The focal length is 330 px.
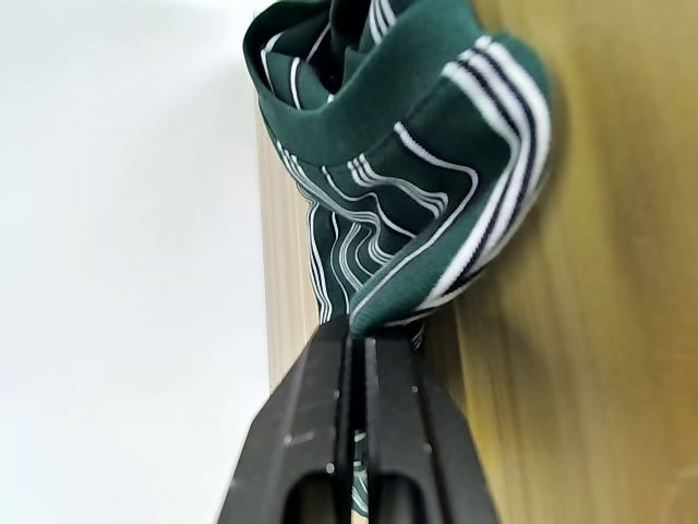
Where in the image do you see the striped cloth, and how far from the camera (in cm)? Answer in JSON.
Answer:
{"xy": [436, 186], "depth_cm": 8.4}

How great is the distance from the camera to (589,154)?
72mm

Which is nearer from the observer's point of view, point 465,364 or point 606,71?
point 606,71

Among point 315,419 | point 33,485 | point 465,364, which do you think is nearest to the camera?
point 315,419

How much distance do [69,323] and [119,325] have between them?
55mm

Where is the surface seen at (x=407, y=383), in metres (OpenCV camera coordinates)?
(0.010, 0.020, 0.063)

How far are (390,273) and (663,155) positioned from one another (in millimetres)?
57

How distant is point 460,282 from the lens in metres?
0.073

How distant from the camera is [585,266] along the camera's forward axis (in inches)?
2.85

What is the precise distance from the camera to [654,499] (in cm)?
6.5

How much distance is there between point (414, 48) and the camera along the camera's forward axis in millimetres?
75

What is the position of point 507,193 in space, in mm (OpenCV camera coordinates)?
(33, -18, 70)

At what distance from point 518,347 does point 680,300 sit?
0.033 metres

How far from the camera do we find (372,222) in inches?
4.50

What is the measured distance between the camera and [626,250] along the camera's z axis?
0.220 feet

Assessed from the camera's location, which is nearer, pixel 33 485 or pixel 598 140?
pixel 598 140

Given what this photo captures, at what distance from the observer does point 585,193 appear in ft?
0.240
